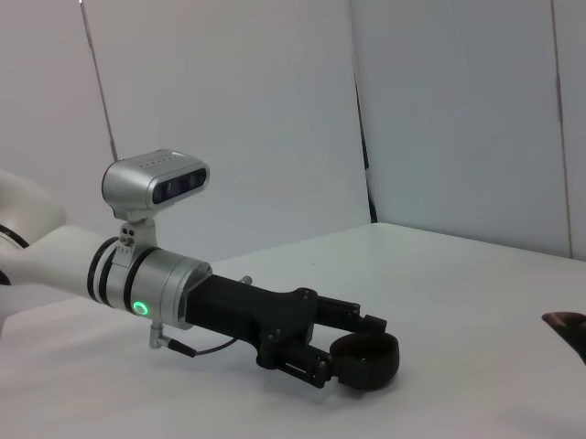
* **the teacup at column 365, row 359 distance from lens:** 40.4 centimetres
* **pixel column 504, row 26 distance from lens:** 63.8 centimetres
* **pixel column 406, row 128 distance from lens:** 84.6 centimetres
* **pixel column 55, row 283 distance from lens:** 45.8 centimetres
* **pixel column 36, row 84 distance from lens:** 73.8 centimetres
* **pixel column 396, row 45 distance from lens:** 81.8 centimetres
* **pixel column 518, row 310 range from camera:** 51.4 centimetres
